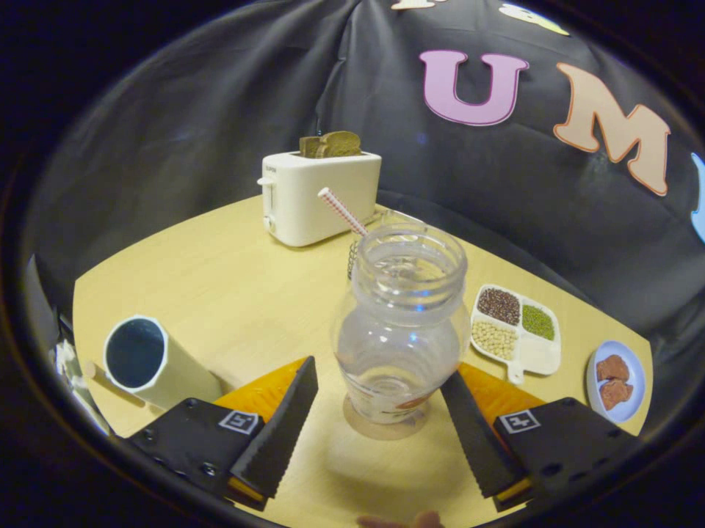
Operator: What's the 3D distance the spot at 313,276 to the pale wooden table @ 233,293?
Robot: 0.132 m.
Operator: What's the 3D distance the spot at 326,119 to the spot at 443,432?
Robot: 1.124 m.
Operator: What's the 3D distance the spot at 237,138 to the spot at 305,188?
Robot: 0.630 m.
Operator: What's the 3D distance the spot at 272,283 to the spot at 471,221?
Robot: 0.546 m.
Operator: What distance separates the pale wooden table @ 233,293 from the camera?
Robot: 0.340 m.
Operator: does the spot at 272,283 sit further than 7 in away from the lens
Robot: Yes.
